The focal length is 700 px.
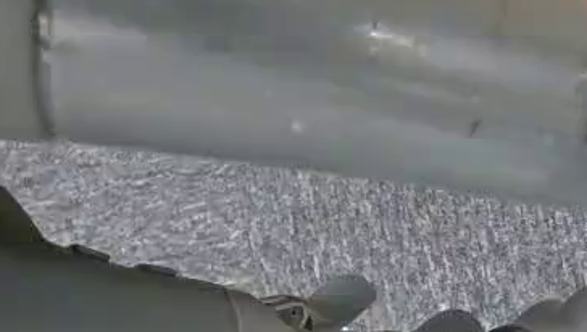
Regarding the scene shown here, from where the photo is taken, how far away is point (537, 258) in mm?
624

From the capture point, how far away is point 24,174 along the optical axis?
3.367ft

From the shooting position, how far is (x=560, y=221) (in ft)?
2.007

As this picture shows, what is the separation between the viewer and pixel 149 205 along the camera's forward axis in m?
0.903

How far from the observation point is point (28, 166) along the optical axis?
40.26 inches

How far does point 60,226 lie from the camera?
992 mm

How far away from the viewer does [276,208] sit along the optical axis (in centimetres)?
79.6

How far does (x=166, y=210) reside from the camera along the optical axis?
2.909 ft

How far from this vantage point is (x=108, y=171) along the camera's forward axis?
36.90 inches
